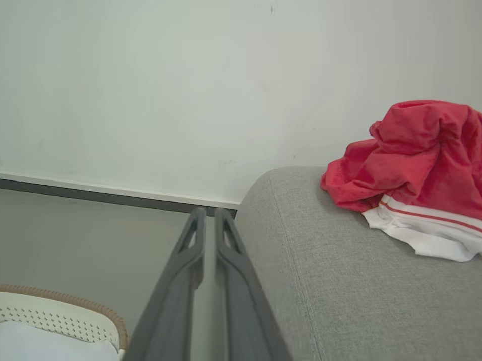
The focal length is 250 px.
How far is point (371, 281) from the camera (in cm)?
24.7
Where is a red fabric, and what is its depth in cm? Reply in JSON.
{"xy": [440, 159], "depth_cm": 26.9}
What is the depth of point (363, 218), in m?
0.32
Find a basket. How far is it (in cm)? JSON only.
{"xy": [61, 314], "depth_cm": 41.3}
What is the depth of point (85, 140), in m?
0.72
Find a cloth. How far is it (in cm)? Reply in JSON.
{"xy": [9, 341], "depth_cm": 41.0}
